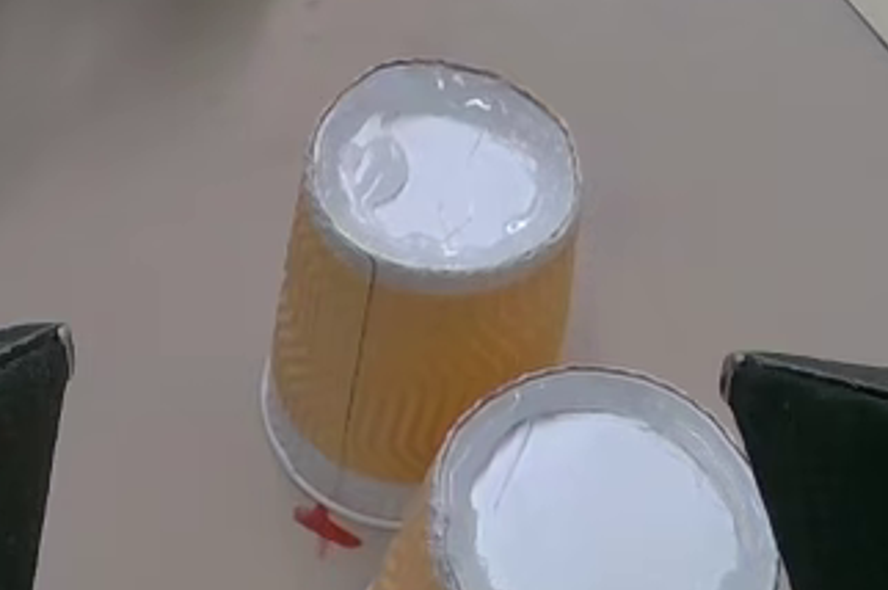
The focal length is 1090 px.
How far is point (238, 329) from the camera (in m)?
0.29
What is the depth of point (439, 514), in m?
0.17
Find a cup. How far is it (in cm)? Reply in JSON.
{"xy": [431, 243], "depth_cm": 19.9}
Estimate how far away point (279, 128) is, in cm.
33.0
